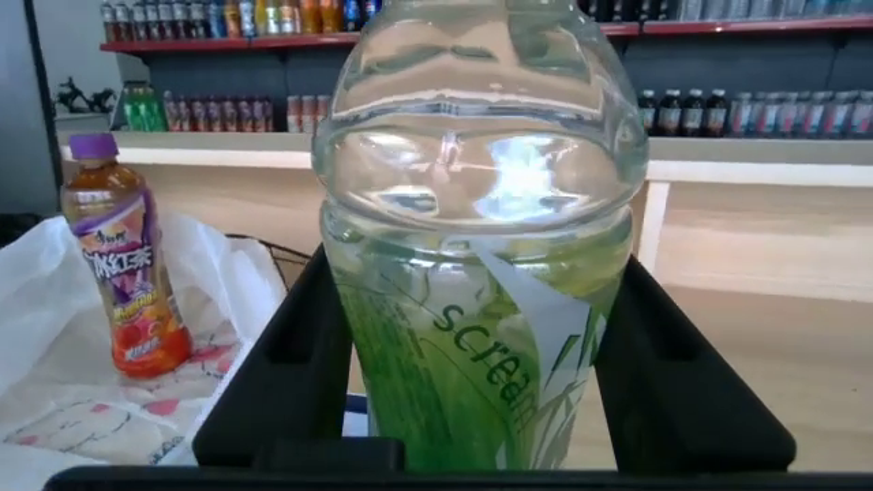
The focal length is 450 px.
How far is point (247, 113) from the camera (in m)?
1.91
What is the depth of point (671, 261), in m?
0.52
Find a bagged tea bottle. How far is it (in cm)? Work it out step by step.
Position in the image: (123, 273)
Opposite edges: (84, 135), (164, 374)
Apparent size = √((164 - 84)² + (374 - 135)²) = 252 px
Real size ≈ 21.8 cm
Depth = focal length · real size / apparent size = 450 · 21.8 / 252 = 38.9 cm
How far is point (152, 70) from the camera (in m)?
2.07
